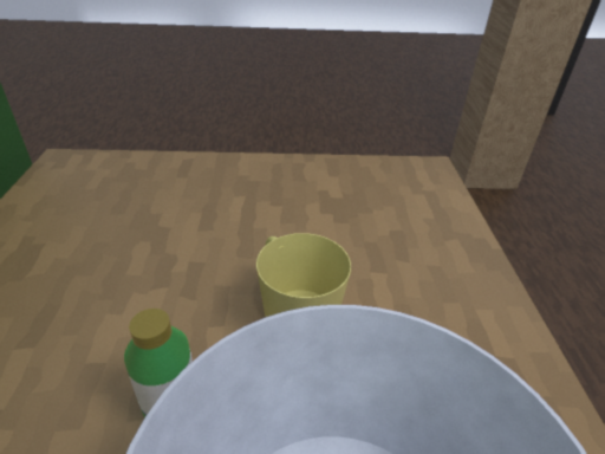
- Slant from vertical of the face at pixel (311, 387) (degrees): 10°
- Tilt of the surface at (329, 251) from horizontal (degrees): 85°
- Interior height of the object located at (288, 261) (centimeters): 8.0 cm
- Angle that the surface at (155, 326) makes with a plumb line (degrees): 89°
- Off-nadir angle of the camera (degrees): 52°
